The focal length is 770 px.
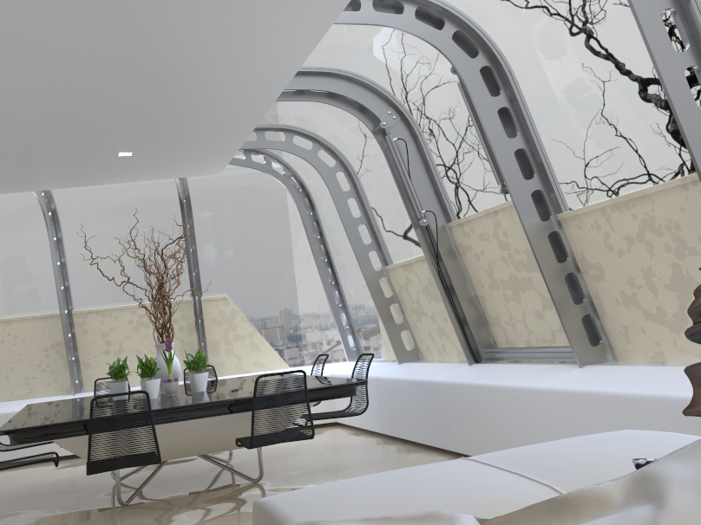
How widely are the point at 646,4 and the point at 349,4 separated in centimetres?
196

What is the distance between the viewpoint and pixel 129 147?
6633 mm

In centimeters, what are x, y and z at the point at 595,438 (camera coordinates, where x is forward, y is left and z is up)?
(166, -53, -38)

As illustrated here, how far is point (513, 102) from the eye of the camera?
5098 mm

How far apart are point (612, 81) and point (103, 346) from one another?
7.11 m

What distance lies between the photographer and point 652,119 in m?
4.12

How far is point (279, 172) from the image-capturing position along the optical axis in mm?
9165

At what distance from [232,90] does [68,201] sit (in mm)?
4399

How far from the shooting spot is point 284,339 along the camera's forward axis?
31.9 ft

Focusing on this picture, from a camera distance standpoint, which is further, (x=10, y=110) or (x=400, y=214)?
(x=400, y=214)

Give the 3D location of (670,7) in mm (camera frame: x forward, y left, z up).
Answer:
(3635, -1523, 1217)

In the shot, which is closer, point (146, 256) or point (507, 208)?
point (507, 208)

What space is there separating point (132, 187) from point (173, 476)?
361 centimetres

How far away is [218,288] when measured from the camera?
952 centimetres

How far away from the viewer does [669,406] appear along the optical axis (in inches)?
155

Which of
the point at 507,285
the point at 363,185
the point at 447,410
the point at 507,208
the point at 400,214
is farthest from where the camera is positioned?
the point at 363,185

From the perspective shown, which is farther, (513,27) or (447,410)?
(447,410)

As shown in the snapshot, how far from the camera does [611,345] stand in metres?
5.07

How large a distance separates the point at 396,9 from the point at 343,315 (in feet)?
17.4

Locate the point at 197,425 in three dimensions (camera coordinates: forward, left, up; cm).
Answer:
(555, 110, -117)

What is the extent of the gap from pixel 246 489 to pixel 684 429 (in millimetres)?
3381

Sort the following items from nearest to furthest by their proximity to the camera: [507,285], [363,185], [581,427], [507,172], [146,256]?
[581,427]
[507,172]
[507,285]
[363,185]
[146,256]

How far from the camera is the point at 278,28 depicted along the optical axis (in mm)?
4404
